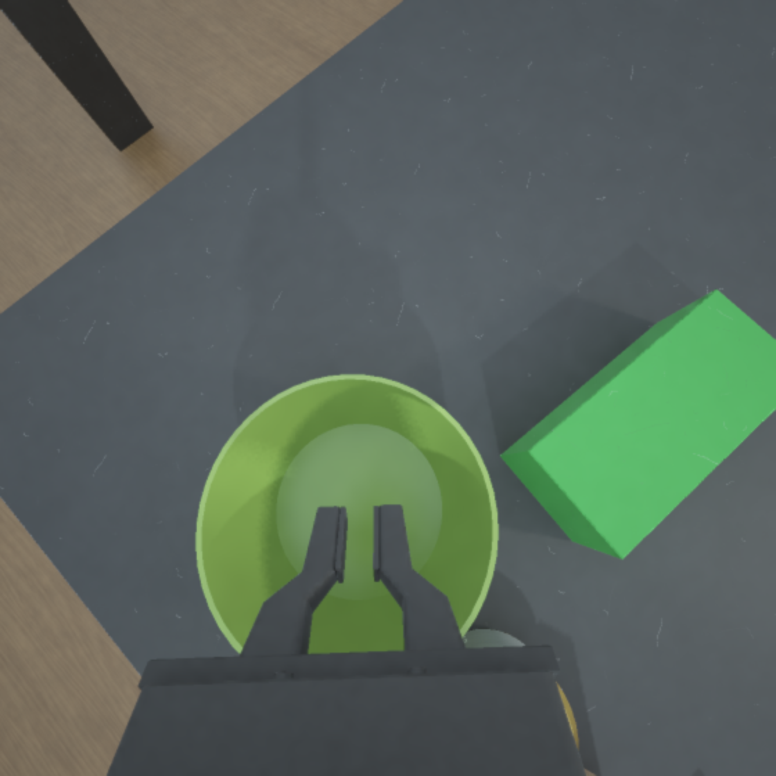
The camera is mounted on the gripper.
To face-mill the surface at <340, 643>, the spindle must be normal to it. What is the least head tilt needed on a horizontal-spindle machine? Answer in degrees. 13
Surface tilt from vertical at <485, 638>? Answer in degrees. 0
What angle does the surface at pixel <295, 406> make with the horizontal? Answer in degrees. 83
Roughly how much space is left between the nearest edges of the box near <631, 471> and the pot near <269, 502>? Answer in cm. 3.4
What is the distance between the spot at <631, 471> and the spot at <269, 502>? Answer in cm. 23.5
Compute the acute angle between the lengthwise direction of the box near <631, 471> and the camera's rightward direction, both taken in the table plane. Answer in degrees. 38
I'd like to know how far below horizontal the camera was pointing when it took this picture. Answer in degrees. 75
